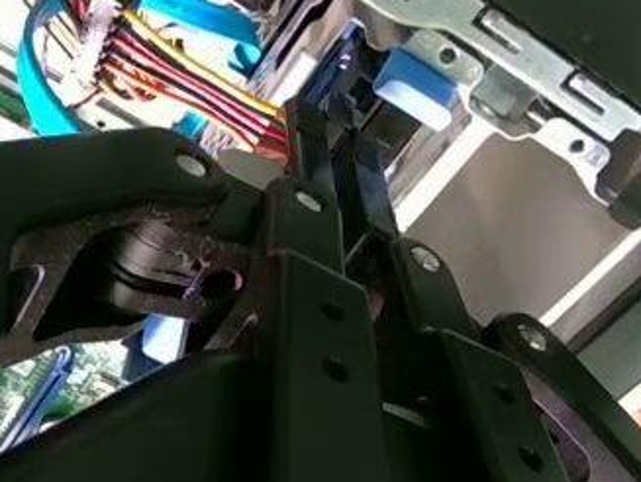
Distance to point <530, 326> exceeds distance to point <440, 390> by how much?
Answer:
~0.026 m
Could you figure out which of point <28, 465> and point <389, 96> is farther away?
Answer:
point <389, 96>
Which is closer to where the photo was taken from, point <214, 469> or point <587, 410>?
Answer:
point <214, 469>
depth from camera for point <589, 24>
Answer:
~0.141 m
